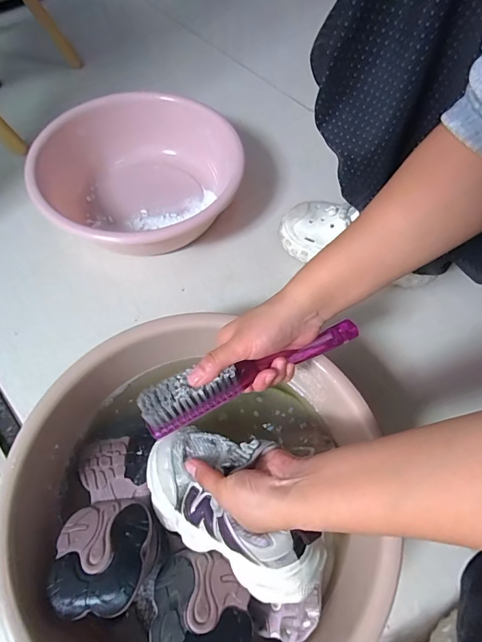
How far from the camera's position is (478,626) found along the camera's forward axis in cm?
26.5

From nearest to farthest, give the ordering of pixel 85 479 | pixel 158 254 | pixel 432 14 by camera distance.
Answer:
pixel 432 14 → pixel 85 479 → pixel 158 254

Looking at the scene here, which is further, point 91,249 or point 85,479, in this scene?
point 91,249

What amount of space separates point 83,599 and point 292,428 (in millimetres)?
266

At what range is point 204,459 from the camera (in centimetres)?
38.8

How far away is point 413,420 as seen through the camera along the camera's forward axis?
540 mm

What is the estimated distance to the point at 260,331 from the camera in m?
0.344

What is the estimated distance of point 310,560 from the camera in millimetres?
349

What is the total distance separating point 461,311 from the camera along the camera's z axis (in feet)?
2.006

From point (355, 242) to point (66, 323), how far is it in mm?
453

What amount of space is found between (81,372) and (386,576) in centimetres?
34.8

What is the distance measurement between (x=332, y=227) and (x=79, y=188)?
0.456 metres

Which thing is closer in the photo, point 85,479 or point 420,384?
point 85,479

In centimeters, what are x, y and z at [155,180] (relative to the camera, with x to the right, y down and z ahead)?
(-16.5, -27.1, 75.5)

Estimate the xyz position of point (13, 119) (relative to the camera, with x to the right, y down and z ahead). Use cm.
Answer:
(-55.0, -48.9, 94.5)

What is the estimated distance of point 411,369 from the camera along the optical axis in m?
0.578

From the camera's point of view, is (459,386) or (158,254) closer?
(459,386)

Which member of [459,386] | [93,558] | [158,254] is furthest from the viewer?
[158,254]

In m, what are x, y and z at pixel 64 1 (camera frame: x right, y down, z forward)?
(-0.501, -0.911, 1.110)

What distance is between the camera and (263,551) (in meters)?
0.333

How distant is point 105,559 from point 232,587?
118 millimetres

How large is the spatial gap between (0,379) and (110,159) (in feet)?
1.440

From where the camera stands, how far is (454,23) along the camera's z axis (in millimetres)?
320
